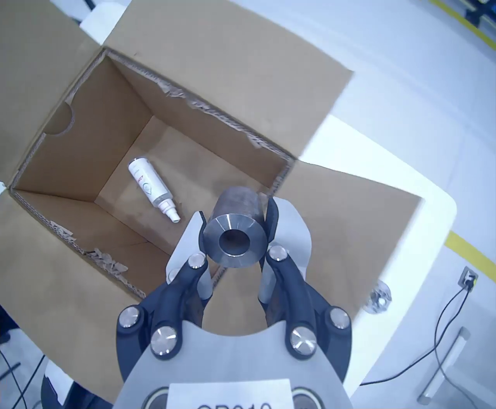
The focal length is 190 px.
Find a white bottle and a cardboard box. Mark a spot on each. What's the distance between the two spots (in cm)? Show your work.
White bottle: pixel (140, 168), depth ≈ 32.9 cm
Cardboard box: pixel (209, 90), depth ≈ 22.0 cm
Difference in the image plane ≈ 16.3 cm
Depth difference = 32.9 - 22.0 = 10.9 cm
Distance = √(difference in the image plane² + depth difference²) = √(16.3² + 10.9²) = 19.6 cm
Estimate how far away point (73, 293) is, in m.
0.195
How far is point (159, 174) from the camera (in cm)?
36.6
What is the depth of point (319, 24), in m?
1.138
